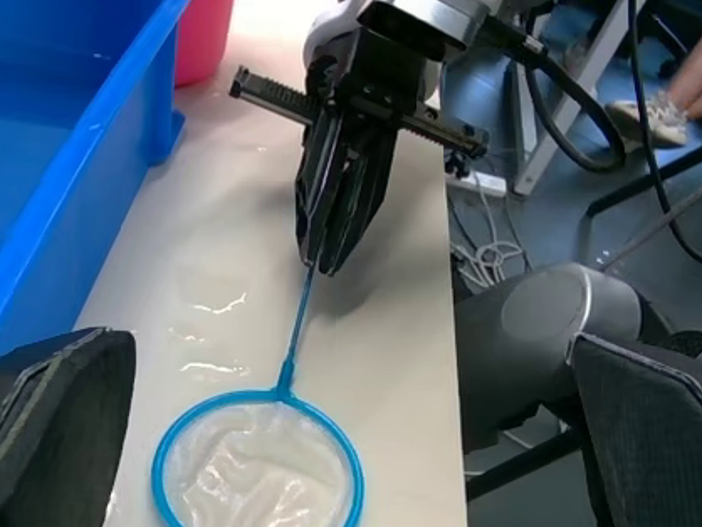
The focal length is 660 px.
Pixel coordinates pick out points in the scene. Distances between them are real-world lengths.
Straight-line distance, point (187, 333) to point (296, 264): 3 in.
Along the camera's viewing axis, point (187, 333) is 11 in out.
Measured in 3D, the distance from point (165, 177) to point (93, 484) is 11 in.
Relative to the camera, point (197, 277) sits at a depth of 12 in.
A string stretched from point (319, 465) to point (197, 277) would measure 4 in.
